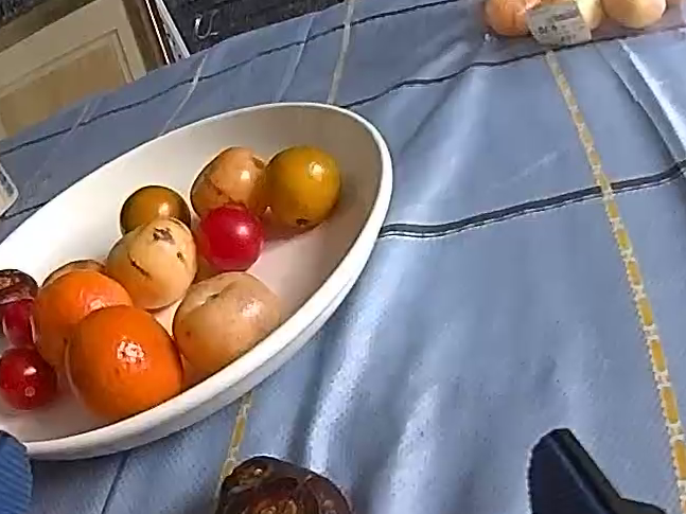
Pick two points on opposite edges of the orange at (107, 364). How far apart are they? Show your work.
Real span ≈ 4.1 cm
Opposite edges: (69, 379), (172, 340)
Apparent span = √((172 - 69)² + (379 - 340)²) = 110 px
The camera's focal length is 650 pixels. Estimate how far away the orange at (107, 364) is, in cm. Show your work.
Distance from the camera = focal length × real span / apparent span = 650 × 4.1 / 110 = 24.2 cm
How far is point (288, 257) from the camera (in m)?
0.31
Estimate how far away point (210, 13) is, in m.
1.42
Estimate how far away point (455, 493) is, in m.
0.18
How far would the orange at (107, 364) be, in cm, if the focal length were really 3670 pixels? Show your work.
Distance from the camera = focal length × real span / apparent span = 3670 × 4.1 / 110 = 136.8 cm
